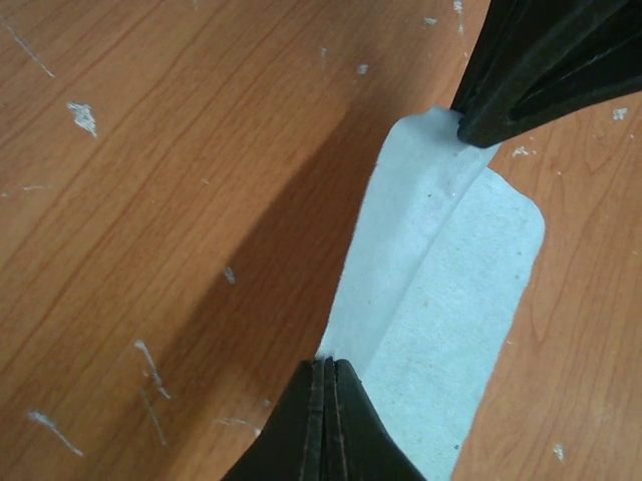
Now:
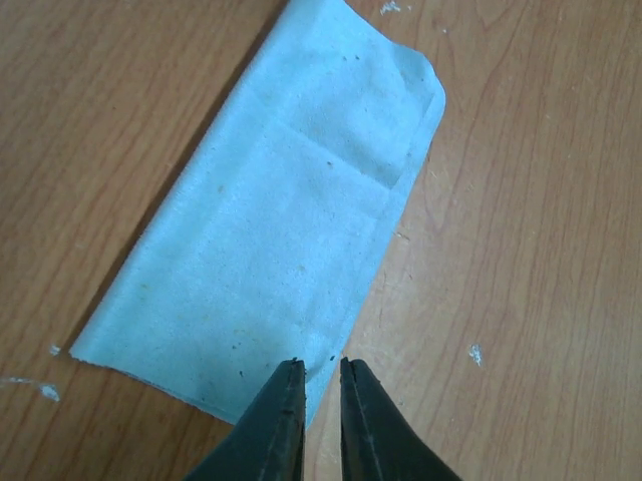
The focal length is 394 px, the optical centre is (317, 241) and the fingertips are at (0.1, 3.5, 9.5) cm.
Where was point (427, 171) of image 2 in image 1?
[536, 292]
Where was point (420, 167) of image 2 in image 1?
[525, 288]
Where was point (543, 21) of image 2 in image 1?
[638, 169]
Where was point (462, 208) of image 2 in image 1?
[559, 326]
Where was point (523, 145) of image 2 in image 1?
[612, 276]
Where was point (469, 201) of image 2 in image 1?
[565, 320]
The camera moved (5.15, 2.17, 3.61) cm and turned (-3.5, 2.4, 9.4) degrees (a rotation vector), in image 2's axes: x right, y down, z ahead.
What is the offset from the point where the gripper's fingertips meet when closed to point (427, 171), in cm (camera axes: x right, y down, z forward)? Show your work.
Match in image 1: (536, 292)
Lens distortion: small
With the camera's turn undone = (536, 292) rotated by (3.5, -2.4, -9.4) degrees = (518, 233)
Parallax in x = 518 - 427 = 91 px
Pixels from centre = 518 - 317 = 201 px
Depth = (focal length · move right - pixels from centre · move ahead) / parallax = (394 · 5.15 - 201 · 3.61) / 91 = (2029.1 - 725.61) / 91 = 1303.49 / 91 = 14.3 cm
Right of the camera = (x - centre x) · depth / focal length = (427 - 317) · 14.3 / 394 = 4.0 cm
Down from the camera = (y - centre y) · depth / focal length = (171 - 241) · 14.3 / 394 = -2.5 cm
From the fingertips = (right, down, depth) - fingertips = (4.0, -2.5, 14.3) - (0.1, 3.5, 9.5) = (3.9, -6.0, 4.8) cm
Between the fingers? no
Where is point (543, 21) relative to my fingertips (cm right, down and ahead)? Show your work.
Match in image 1: (638, 169)
Lens distortion: small
With the camera's turn undone = (638, 169) rotated by (3.5, -2.4, -9.4) degrees = (599, 97)
Parallax in y = 97 - 21 = 76 px
Pixels from centre = 97 - 241 = -144 px
Depth = (focal length · move down - pixels from centre · move ahead) / parallax = (394 · 2.17 - (-144) · 3.61) / 76 = (854.98 - (-519.84)) / 76 = 1374.82 / 76 = 18.1 cm
Right of the camera ≈ 10.5 cm
Down from the camera ≈ -10.2 cm
From the fingertips = (right, down, depth) - fingertips = (10.5, -10.2, 18.1) - (0.1, 3.5, 9.5) = (10.4, -13.7, 8.6) cm
Between the fingers? no
